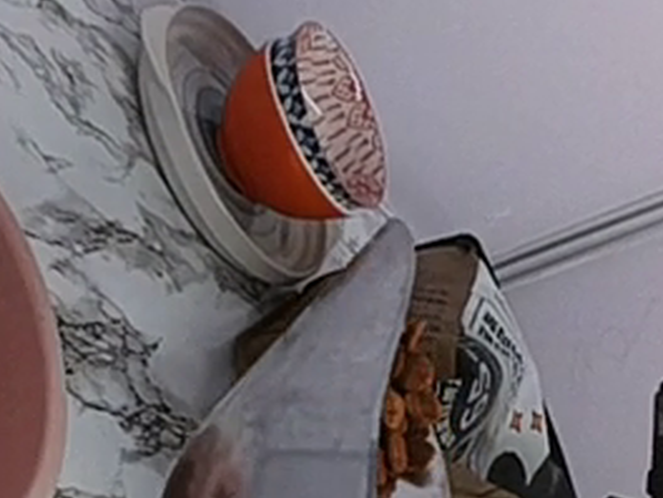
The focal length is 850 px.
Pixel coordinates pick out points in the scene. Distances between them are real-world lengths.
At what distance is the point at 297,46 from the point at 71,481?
0.879 feet

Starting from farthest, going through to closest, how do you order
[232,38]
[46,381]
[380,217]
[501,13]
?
[380,217] → [501,13] → [232,38] → [46,381]

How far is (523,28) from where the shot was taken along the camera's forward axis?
2.323ft

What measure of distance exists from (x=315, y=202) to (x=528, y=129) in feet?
1.372

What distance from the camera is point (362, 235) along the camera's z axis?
0.742 meters

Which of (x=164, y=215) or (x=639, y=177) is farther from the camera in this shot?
(x=639, y=177)

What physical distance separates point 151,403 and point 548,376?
71.3 cm

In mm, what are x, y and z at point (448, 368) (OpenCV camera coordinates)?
(55, 56, 391)

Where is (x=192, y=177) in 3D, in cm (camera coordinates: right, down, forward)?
(-7.2, -3.7, 43.2)

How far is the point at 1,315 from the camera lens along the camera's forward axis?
0.237 m

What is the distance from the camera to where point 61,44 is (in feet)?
1.321

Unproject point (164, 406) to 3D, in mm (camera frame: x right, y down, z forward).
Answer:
(-75, 69, 369)

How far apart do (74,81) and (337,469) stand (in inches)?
13.63

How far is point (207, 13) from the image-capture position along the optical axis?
1.718 ft

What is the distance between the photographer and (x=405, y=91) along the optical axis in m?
0.751

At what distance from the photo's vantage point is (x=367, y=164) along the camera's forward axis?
515 mm

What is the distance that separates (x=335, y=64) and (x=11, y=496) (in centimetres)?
36.9

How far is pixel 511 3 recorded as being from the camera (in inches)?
26.72

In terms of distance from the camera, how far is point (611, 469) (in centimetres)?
90.1

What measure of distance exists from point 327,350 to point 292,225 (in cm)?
44.8

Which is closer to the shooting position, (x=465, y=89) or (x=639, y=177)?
(x=465, y=89)

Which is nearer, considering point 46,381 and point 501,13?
point 46,381

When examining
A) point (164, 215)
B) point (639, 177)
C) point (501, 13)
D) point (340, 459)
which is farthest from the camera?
point (639, 177)
